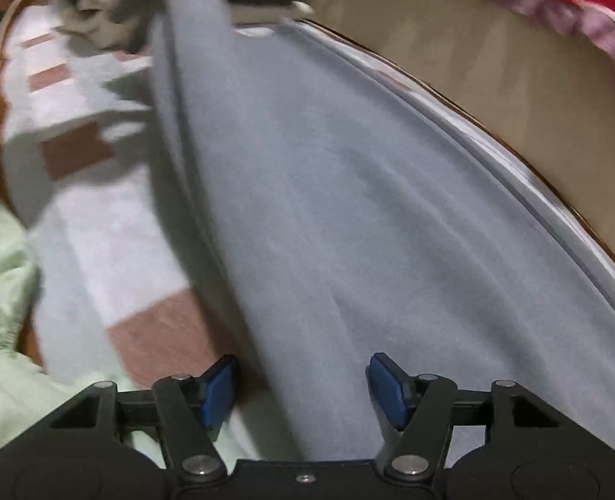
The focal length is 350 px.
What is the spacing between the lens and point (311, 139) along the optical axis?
293mm

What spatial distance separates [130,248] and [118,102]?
19.6 cm

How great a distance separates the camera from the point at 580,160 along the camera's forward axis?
336 mm

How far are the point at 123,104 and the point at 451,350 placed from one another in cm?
34.0

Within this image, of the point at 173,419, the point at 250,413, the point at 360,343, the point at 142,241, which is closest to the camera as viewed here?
the point at 173,419

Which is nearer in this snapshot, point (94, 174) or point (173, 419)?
point (173, 419)

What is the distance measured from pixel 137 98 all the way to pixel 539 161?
480 millimetres

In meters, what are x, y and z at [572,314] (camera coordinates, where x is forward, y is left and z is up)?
(0.236, -0.226, -0.049)

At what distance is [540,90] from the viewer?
0.344m

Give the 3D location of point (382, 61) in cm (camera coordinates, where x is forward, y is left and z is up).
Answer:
(49.4, -11.7, 30.1)

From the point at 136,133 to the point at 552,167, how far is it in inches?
18.63

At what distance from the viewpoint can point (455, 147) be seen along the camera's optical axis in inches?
13.58

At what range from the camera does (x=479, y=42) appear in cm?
38.0

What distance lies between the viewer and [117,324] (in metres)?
0.158

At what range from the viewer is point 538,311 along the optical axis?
226 mm

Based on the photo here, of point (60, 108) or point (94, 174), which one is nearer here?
point (94, 174)

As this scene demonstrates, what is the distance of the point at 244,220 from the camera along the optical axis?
142 mm

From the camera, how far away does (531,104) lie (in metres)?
0.363

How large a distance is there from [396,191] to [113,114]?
0.261 m

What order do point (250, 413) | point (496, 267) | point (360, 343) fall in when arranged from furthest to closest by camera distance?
1. point (496, 267)
2. point (360, 343)
3. point (250, 413)

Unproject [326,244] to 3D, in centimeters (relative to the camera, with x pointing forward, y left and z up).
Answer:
(22.2, -1.2, 0.4)

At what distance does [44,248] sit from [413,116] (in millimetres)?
370
